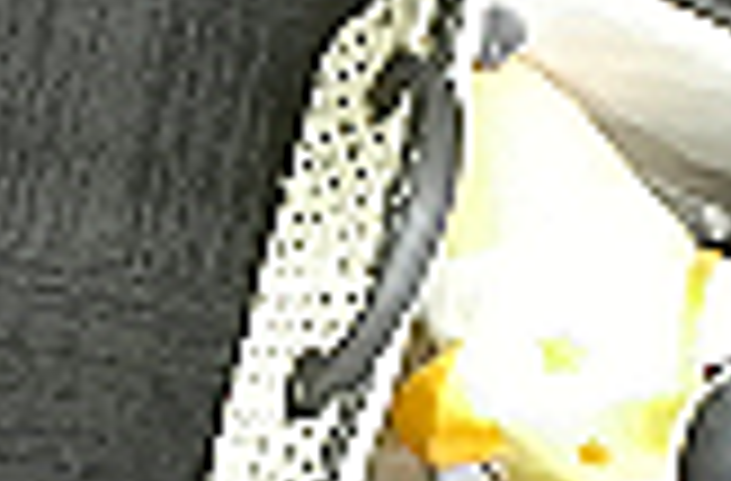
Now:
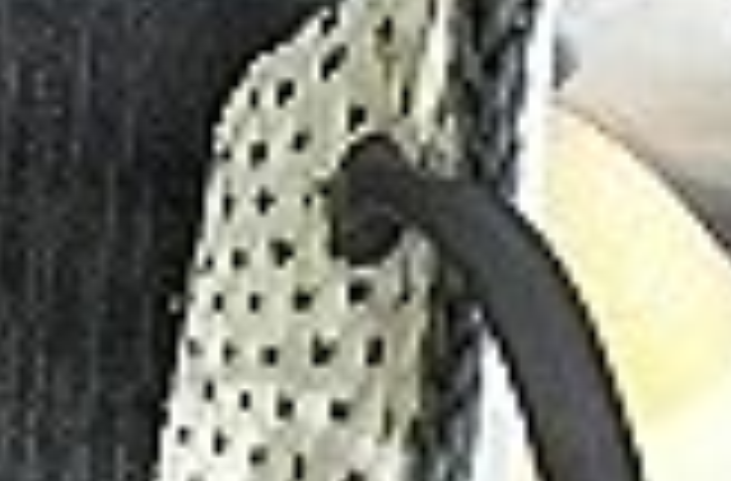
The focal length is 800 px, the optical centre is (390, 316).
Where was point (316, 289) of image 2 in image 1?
[359, 143]
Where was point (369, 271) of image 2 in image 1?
[384, 127]
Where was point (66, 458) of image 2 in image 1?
[204, 263]
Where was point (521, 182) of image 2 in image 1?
[458, 66]
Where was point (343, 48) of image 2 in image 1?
[388, 16]
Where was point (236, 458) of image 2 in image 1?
[308, 242]
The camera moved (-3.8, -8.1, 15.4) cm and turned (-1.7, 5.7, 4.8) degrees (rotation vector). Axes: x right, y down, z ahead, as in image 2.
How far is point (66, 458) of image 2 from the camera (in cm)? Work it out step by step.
Match in image 1: (204, 263)
Lens distortion: small
With the camera's turn undone = (204, 263) rotated by (1.7, -5.7, -4.8) degrees = (112, 257)
Disparity in y = 257 - 458 = -201 px
Pixels from centre = 257 - 316 = -59 px
Depth = (focal length * move down - pixels from centre * move ahead) / disparity = (800 * (-8.1) - (-59) * 15.4) / (-201) = (-6480 - (-908.6)) / (-201) = -5571.4 / (-201) = 27.7 cm
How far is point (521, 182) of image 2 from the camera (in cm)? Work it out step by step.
Match in image 1: (458, 66)
Lens distortion: small
With the camera's turn undone = (458, 66) rotated by (1.7, -5.7, -4.8) degrees = (356, 39)
Disparity in x = 356 - 521 = -165 px
Pixels from centre = 356 - 390 = -34 px
Depth = (focal length * move right - pixels from centre * move ahead) / disparity = (800 * (-3.8) - (-34) * 15.4) / (-165) = (-3040 - (-523.6)) / (-165) = -2516.4 / (-165) = 15.3 cm
